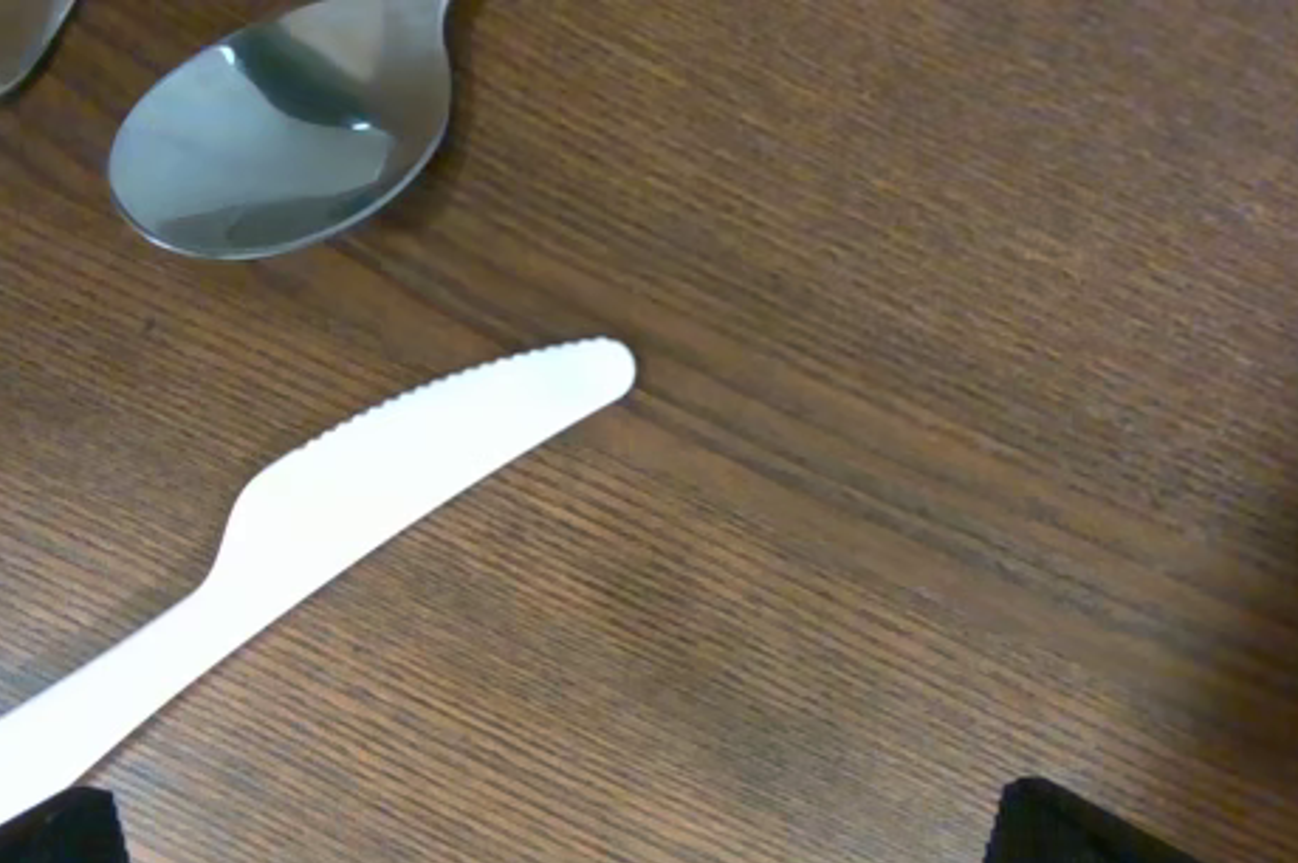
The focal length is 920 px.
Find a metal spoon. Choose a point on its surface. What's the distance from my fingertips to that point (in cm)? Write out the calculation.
Where the fingertips would meet: at (555, 833), depth ≈ 9.5 cm
Metal spoon: at (283, 136), depth ≈ 16.0 cm
Ahead = object depth − fingertip depth = 16.0 − 9.5 = 6.5 cm
Right of the fingertips ≈ -4.8 cm
Down from the fingertips ≈ -9.9 cm
Total distance = √(ahead² + right² + down²) = √(6.5² + (-4.8)² + (-9.9)²) = 12.8 cm
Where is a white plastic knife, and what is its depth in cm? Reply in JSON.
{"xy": [371, 478], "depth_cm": 16.0}
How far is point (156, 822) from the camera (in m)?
0.159
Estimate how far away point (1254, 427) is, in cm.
16.1
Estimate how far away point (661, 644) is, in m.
0.160
